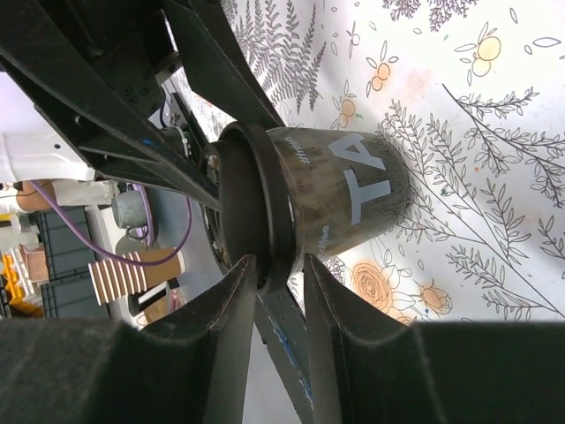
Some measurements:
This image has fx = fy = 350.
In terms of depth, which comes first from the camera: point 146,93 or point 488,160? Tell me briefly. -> The closer one is point 488,160.
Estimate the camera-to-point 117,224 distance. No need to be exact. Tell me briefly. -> 86 cm or so.
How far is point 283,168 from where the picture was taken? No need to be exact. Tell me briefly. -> The camera is 15 cm from point 283,168.
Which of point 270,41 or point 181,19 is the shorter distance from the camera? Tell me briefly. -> Closer: point 181,19
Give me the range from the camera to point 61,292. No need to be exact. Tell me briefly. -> Somewhere near 224 cm.
